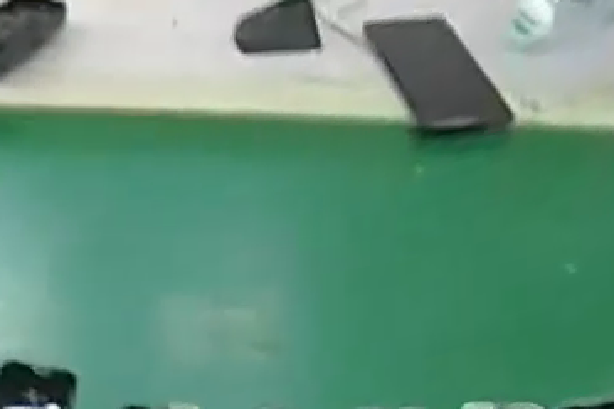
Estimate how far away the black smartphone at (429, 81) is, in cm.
79.6
